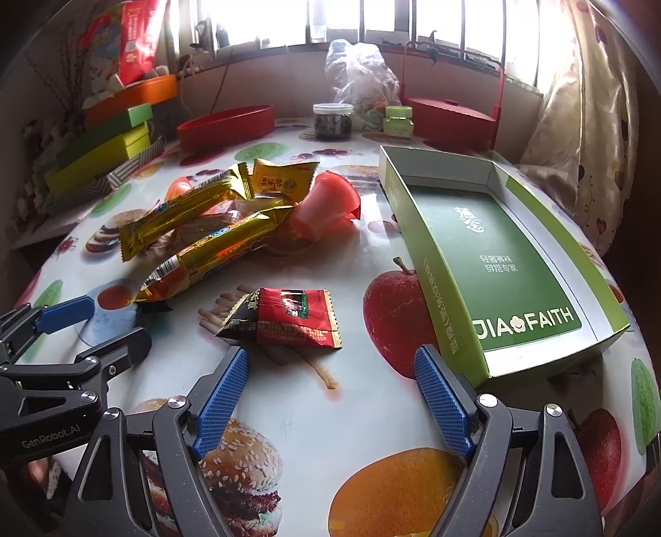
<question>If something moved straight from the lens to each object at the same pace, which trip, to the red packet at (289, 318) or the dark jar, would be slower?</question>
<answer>the dark jar</answer>
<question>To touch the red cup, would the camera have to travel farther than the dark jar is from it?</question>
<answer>no</answer>
